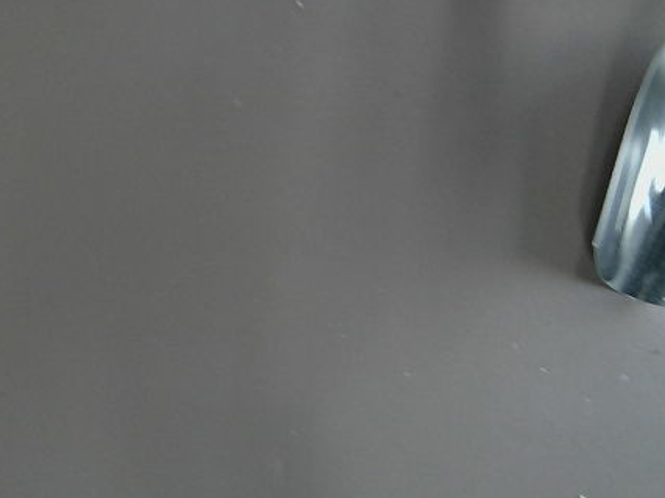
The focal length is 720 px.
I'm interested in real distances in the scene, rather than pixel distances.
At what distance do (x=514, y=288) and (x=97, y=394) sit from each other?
0.683 feet

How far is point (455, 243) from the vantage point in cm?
34.9

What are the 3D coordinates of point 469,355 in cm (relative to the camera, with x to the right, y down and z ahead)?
(6.7, 5.2, 34.9)

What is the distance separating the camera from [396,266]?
1.147 ft

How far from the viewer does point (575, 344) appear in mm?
348

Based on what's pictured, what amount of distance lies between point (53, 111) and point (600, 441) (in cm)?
31.0

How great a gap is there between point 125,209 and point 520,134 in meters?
0.195

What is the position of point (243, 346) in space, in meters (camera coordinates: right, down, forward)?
(-0.043, 0.047, 0.352)

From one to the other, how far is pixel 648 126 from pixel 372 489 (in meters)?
0.213

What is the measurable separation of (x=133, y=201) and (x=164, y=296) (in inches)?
1.90

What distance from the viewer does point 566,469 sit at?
34.9 centimetres

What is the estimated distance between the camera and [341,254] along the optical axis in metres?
0.350

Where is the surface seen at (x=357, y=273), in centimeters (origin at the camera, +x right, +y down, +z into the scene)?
(1.2, 1.2, 35.0)

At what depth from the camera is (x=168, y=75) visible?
0.350 meters

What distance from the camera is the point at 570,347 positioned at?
34.8 centimetres

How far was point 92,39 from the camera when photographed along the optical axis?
351mm

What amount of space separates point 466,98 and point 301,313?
132mm

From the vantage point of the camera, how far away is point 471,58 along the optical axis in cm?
34.7
